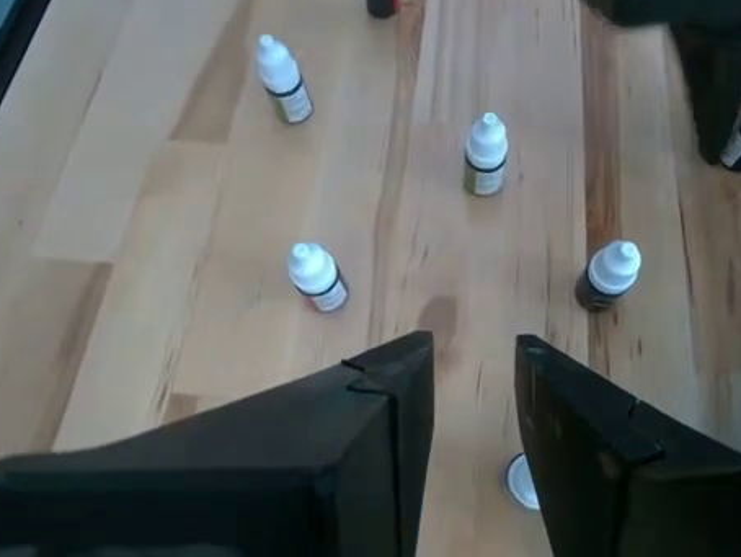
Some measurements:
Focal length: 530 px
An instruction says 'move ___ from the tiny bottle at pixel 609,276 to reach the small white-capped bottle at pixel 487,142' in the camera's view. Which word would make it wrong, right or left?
right
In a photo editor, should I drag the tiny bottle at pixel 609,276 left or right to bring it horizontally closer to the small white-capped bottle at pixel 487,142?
left
